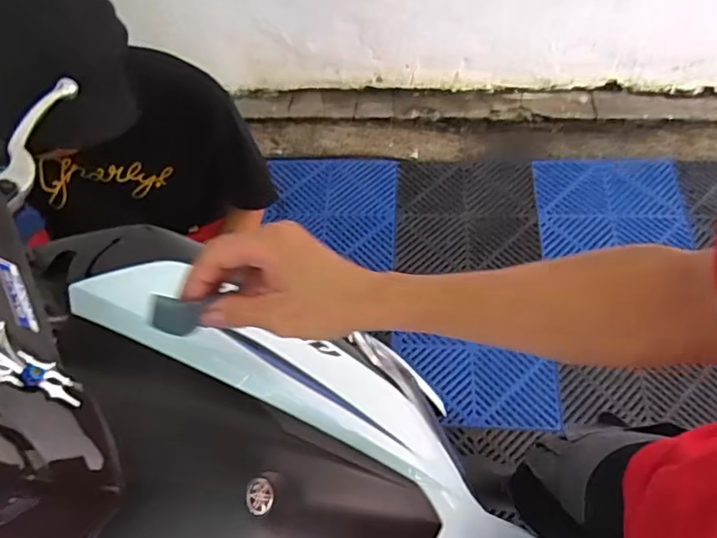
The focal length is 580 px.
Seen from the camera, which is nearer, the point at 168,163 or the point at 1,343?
the point at 1,343

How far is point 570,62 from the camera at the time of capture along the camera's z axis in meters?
1.697

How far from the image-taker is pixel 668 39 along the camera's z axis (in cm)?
162.4

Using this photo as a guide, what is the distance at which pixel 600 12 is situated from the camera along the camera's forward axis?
157.4 centimetres

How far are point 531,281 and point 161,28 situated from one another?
4.934 feet

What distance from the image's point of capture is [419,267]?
147.5 cm

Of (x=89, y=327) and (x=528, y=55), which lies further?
(x=528, y=55)

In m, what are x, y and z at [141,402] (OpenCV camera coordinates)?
(-0.164, 0.101, 0.435)

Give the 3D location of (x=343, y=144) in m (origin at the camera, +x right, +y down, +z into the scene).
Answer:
(-0.044, -0.369, 1.713)

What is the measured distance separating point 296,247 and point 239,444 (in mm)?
159

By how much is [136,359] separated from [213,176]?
69.5cm

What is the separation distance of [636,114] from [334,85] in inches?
35.80

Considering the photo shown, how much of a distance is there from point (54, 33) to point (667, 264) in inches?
30.26

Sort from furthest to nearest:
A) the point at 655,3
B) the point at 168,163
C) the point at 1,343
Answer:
the point at 655,3, the point at 168,163, the point at 1,343

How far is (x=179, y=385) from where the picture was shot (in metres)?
0.450

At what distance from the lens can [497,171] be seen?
1642 millimetres

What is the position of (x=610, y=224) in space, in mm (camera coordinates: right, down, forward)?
(665, -118, 1516)

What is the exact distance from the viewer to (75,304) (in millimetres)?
490

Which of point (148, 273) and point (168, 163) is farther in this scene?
point (168, 163)

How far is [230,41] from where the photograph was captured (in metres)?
1.618

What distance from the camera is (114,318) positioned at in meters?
0.480

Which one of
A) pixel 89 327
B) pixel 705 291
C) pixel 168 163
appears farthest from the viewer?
pixel 168 163

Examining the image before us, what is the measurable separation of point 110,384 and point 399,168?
1299mm
